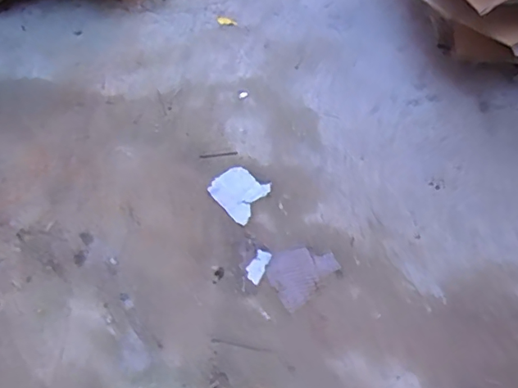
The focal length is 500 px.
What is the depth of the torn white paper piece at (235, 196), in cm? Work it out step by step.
Edge pixels: (208, 185), (250, 216)
Actual size ≈ 8.9 cm
Apparent size = sqrt((250 - 208)^2 + (216 - 185)^2) = 52 px
Distance = focal length * actual size / apparent size = 500 * 8.9 / 52 = 85.6 cm
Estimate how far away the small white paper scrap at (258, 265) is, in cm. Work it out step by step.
Edge pixels: (269, 252), (253, 284)
Actual size ≈ 5.3 cm
Apparent size = sqrt((269 - 253)^2 + (284 - 252)^2) = 36 px
Distance = focal length * actual size / apparent size = 500 * 5.3 / 36 = 73.6 cm
